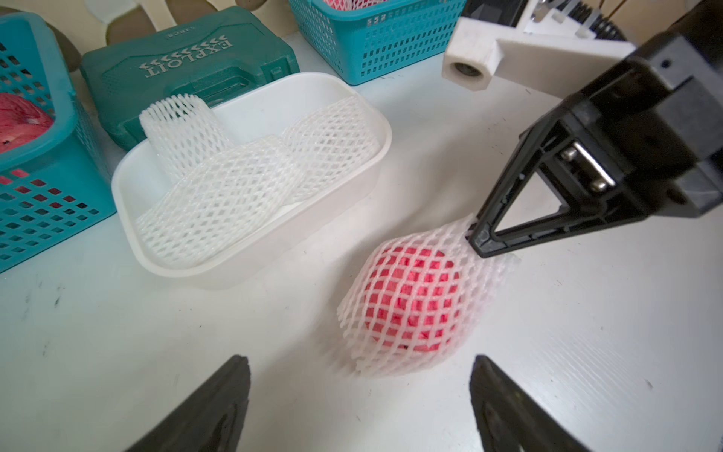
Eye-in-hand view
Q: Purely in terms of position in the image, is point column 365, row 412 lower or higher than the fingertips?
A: Lower.
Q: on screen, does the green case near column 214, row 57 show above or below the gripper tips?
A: Above.
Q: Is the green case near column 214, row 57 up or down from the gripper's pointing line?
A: Up.
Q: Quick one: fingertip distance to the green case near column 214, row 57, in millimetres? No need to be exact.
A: 404 mm.
